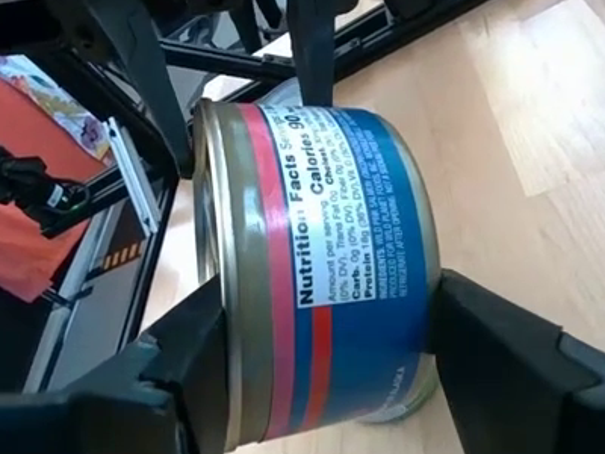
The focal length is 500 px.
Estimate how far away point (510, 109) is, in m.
0.38
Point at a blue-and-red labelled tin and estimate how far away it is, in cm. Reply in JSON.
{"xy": [316, 229], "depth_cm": 9.3}
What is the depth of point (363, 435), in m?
0.30
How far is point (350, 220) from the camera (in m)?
0.10
